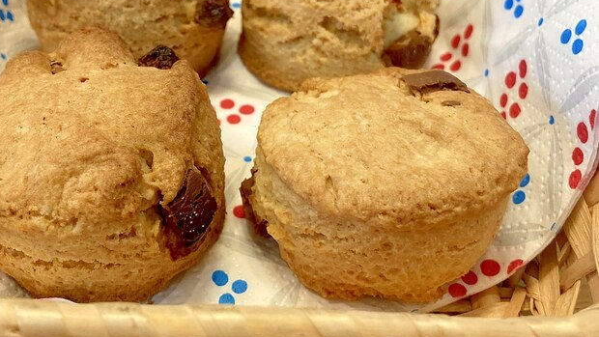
Question: I need the width of the chocolate chip in scone at [188, 213].
Answer: 0.011 m

Question: Okay, and how long is the chocolate chip in scone at [188, 213]?
Answer: 0.019 m

Question: What would you say the width of the scone at [383, 182] is?
Answer: 0.060 m

